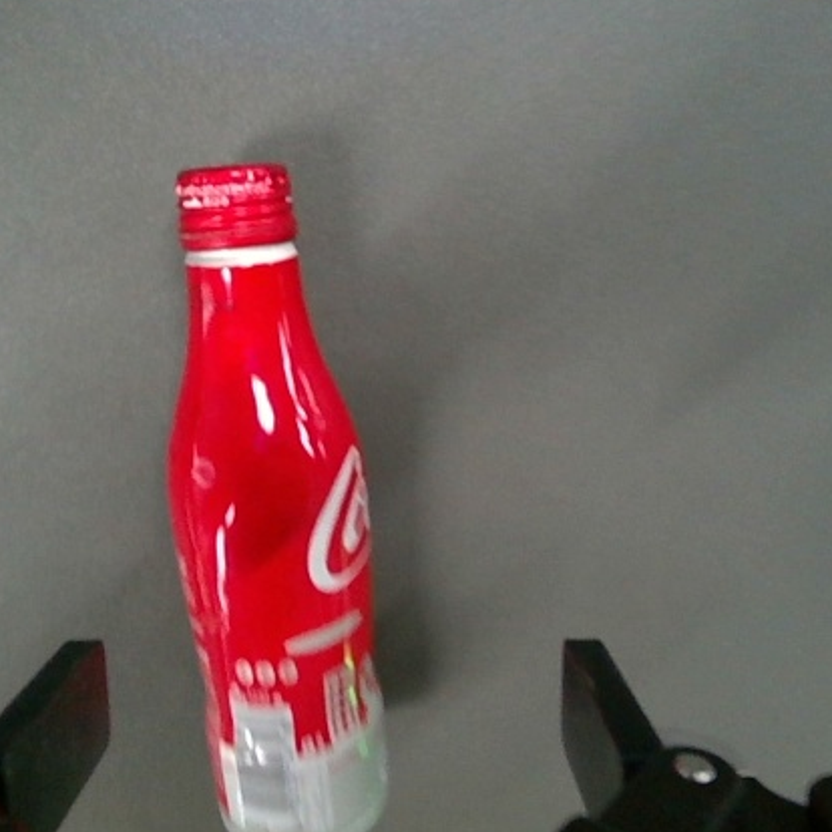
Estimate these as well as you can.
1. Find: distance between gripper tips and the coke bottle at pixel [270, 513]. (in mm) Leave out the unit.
35
